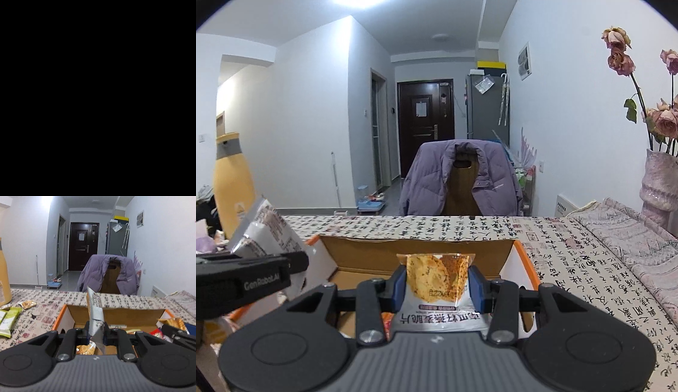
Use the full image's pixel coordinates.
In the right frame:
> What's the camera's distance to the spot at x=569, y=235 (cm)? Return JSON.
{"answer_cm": 47.9}
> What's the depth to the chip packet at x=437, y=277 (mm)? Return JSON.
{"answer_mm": 129}
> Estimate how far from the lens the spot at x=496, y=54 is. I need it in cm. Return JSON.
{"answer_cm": 281.2}
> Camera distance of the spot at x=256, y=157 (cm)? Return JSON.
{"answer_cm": 253.1}
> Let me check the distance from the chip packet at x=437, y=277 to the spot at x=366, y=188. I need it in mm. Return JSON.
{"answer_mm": 3109}
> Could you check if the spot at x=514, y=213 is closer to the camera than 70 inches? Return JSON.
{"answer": true}
